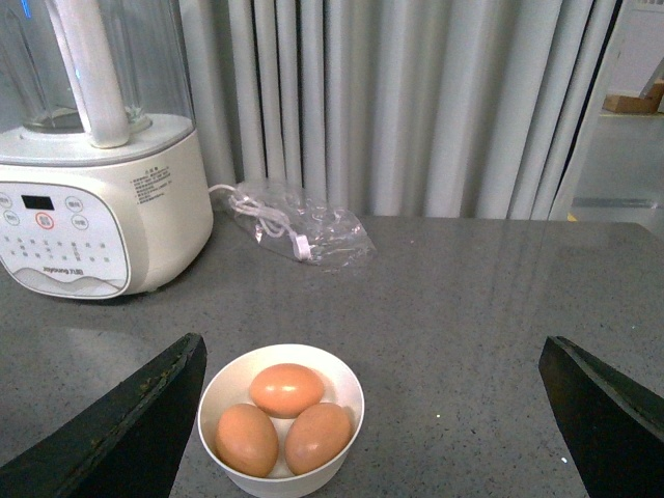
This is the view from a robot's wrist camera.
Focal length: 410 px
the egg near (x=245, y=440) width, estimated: 45 mm.
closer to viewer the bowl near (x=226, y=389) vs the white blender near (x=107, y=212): The bowl.
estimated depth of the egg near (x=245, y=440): 277 mm.
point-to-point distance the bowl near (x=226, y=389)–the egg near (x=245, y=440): 53 mm.
